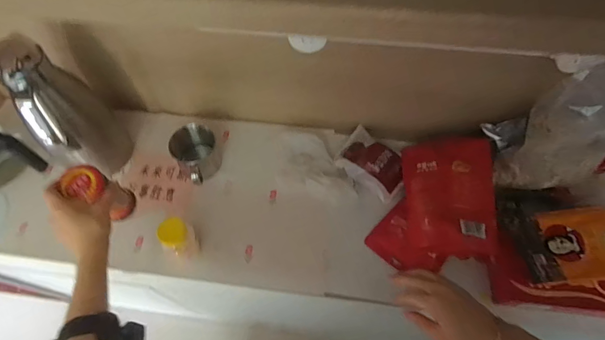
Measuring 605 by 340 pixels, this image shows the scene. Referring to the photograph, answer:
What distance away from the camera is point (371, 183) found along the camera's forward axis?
0.693 meters

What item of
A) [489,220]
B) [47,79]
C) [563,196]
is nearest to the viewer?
[47,79]

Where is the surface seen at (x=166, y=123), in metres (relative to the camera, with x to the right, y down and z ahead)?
(-0.314, -0.106, 0.764)

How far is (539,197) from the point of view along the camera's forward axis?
68.6 centimetres

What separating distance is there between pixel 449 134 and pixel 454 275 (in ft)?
0.923

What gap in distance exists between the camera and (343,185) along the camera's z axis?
695 mm

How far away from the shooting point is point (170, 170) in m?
0.713

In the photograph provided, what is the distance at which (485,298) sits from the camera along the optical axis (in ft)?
2.059

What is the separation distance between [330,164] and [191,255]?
12.80 inches

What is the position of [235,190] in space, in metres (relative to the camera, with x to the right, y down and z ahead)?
(-0.141, 0.043, 0.702)

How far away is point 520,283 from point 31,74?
843 millimetres

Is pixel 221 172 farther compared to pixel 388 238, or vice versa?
pixel 221 172

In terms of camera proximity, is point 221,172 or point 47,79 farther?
point 221,172

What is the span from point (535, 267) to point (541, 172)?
0.167m

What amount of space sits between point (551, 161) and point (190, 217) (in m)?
0.663

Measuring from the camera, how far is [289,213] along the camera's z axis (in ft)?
2.224

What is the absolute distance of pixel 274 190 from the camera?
2.303 feet

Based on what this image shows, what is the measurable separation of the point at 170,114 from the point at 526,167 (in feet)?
2.376

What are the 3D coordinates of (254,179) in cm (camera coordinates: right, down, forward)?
(-10.2, 2.1, 71.6)

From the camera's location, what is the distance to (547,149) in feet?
1.998

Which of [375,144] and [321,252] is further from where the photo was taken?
[375,144]

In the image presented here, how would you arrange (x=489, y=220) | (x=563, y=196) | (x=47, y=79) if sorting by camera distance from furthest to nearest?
1. (x=563, y=196)
2. (x=489, y=220)
3. (x=47, y=79)

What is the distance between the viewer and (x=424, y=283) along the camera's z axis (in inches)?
18.66
